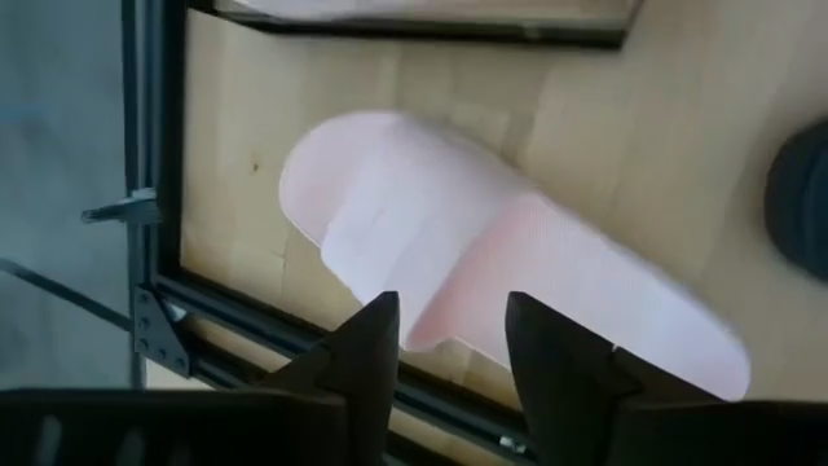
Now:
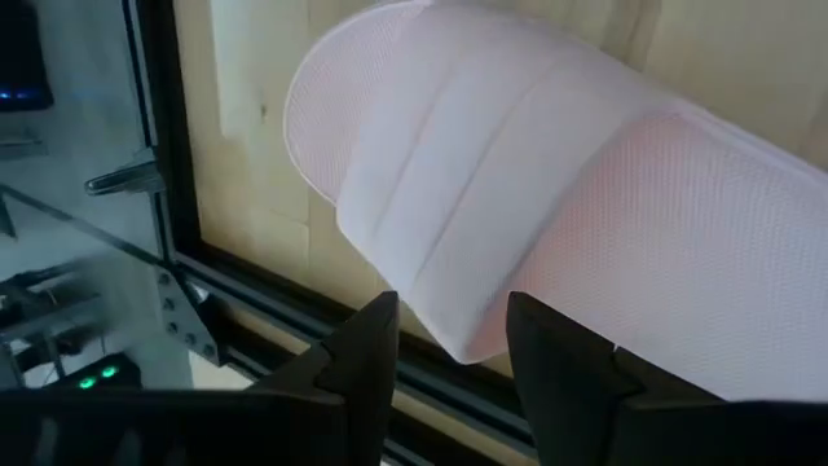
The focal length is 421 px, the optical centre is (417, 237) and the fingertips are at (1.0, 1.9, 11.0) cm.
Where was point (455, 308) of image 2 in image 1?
[405, 315]
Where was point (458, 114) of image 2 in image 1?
[411, 194]
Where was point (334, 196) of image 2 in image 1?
[318, 239]
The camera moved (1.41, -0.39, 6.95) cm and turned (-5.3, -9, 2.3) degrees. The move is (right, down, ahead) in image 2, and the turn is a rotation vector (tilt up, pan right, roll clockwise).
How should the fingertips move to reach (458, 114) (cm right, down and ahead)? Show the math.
In image 1: (411, 194)
Lens distortion: small
Without the rotation = (411, 194) rotated by (5.3, 9, -2.3) degrees = (475, 152)
Shift in y = 152 - 114 = 38 px
Pixels from centre = 152 - 237 = -85 px
Depth = (focal length · move down - pixels from centre · move ahead) / shift = (421 · (-0.39) - (-85) · 6.95) / 38 = (-164.19 - (-590.75)) / 38 = 426.56 / 38 = 11.2 cm
Right of the camera = (x - centre x) · depth / focal length = (458 - 417) · 11.2 / 421 = 1.1 cm
Down from the camera = (y - centre y) · depth / focal length = (114 - 237) · 11.2 / 421 = -3.3 cm
Offset = (right, down, depth) - fingertips = (1.1, -3.3, 11.2) - (1.0, 1.9, 11.0) = (0.1, -5.2, 0.2) cm
Would closing now pinch that exact spot? no
